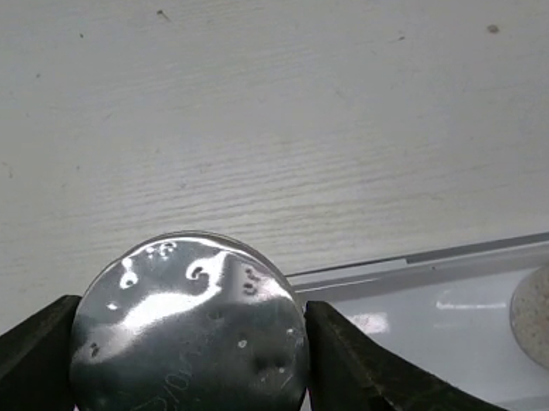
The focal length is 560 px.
Query: Taking depth into account, what's the distance between the sixth bottle @ (189,372) and the surface at (282,154)?
Result: 233 mm
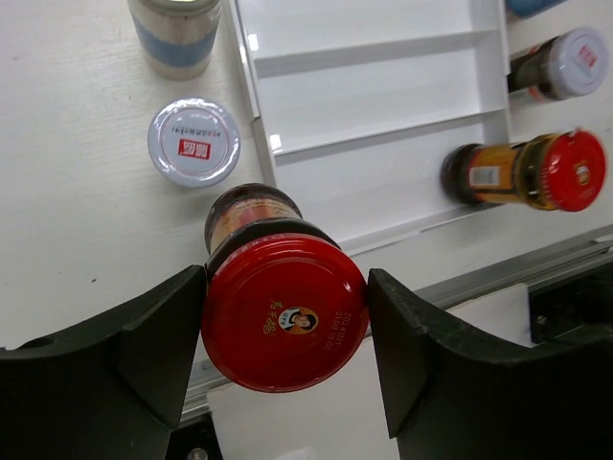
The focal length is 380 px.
Query: Taking depth into account, what's the distance between the amber-brown condiment bottle @ (277,330) and the surface at (216,100)?
Result: 266 mm
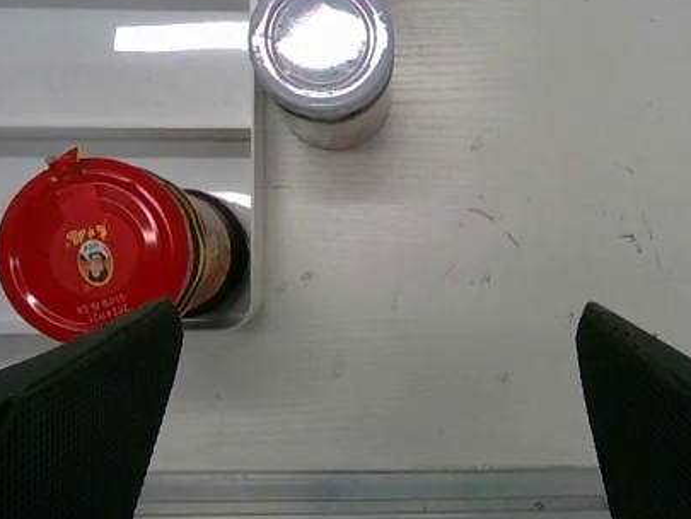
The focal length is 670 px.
Query: Taking depth into account, what's the distance between the red-capped bottle @ (99,250) and the metal rail @ (541,499)?
Result: 275 mm
